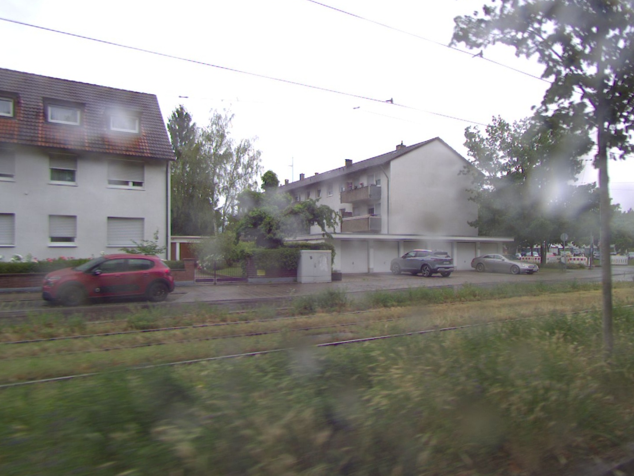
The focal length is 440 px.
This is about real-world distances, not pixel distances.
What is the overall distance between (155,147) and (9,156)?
254 inches

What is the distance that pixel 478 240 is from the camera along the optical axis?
36.0 meters

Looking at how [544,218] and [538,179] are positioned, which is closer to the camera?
[544,218]

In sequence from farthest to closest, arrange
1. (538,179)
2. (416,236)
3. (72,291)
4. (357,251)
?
(538,179) > (416,236) > (357,251) > (72,291)

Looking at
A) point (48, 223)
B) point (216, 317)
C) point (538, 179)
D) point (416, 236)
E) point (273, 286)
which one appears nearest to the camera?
point (216, 317)

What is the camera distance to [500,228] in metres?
38.3

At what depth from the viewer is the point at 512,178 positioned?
125ft

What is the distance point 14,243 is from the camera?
1961 cm

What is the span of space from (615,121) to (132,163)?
2200 centimetres

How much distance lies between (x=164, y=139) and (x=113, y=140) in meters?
2.60

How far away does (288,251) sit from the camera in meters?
21.2

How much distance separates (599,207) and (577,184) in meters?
22.0

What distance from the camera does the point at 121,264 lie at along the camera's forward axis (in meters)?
14.0

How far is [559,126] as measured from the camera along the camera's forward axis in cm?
549

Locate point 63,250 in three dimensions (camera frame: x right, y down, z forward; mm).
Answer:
(-12124, 592, 20610)

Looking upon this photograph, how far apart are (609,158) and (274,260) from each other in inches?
660

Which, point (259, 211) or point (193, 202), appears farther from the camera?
point (193, 202)

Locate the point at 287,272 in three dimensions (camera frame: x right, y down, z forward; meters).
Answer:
(-1.43, 1.63, 21.33)

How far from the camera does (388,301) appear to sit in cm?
1275

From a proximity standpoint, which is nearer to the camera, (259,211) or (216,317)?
(216,317)

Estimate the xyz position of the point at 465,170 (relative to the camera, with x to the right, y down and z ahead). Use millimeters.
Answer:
(14721, -6395, 43610)

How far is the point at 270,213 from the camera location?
21.6 metres

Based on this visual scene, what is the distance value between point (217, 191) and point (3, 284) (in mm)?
25787
